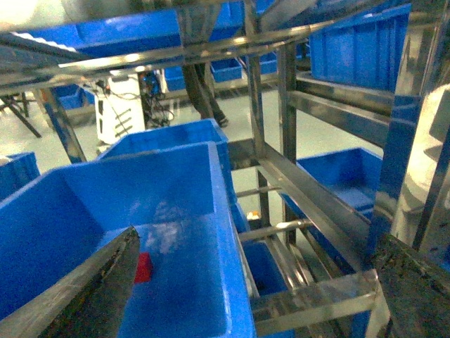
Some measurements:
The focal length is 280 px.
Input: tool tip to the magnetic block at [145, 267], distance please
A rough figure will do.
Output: approximately 42 centimetres
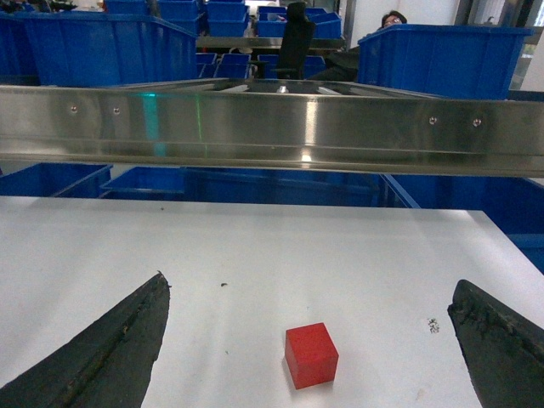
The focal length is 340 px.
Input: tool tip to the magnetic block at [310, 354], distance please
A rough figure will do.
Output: approximately 19 centimetres
